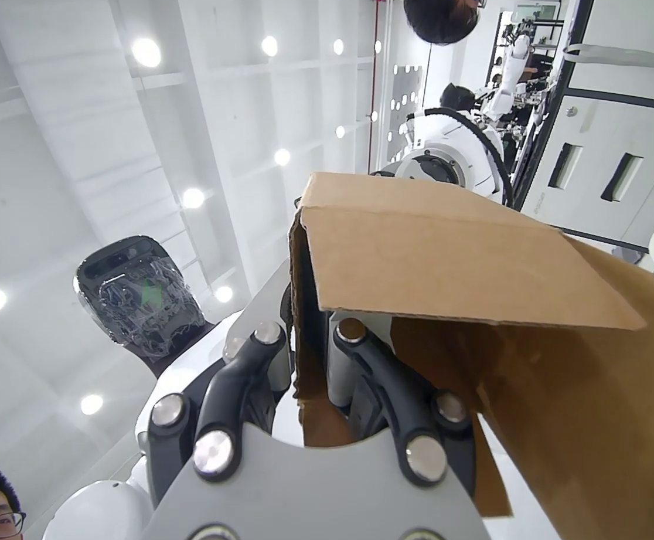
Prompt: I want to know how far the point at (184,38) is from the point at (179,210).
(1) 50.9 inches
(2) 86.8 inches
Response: (2)

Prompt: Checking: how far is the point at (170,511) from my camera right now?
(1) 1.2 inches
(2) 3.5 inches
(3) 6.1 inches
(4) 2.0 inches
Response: (4)

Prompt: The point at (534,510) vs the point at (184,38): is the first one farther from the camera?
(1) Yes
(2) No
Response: (2)

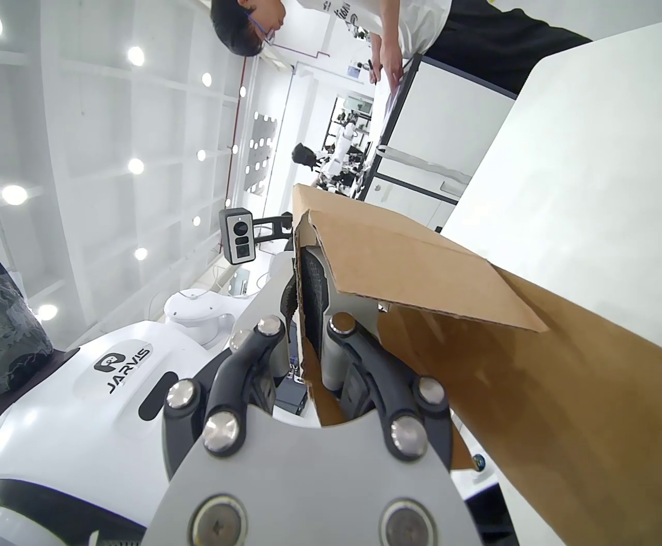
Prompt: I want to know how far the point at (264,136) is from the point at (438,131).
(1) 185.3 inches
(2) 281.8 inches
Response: (2)

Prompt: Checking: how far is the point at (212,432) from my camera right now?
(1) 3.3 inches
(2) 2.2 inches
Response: (2)

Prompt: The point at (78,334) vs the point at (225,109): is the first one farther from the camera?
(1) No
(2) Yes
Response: (1)

